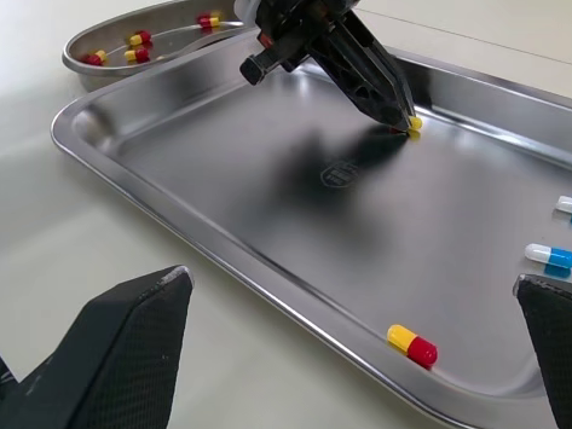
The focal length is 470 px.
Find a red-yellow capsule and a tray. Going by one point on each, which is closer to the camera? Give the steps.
Red-yellow capsule: at (411, 345), depth ≈ 17.1 cm
Tray: at (231, 166), depth ≈ 27.2 cm
Comparison: 17.1 < 27.2
Closer: red-yellow capsule
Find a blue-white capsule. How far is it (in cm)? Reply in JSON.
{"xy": [554, 256], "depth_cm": 20.1}
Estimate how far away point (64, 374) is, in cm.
6.0
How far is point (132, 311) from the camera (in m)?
0.072
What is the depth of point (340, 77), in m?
0.272
